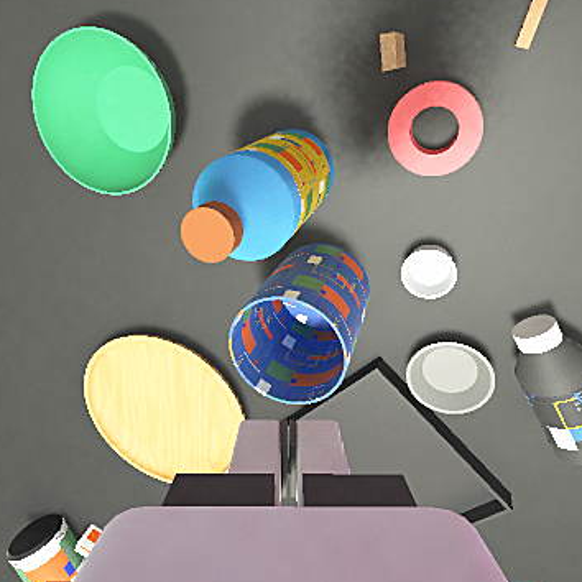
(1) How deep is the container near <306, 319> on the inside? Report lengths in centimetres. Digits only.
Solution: 10.5
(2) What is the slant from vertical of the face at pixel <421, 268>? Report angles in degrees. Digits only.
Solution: 89
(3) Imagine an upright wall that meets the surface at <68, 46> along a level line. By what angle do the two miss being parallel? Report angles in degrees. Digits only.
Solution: 22
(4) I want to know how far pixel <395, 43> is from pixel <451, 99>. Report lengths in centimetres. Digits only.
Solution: 6.3
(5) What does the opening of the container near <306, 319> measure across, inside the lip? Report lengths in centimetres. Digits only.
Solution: 7.9
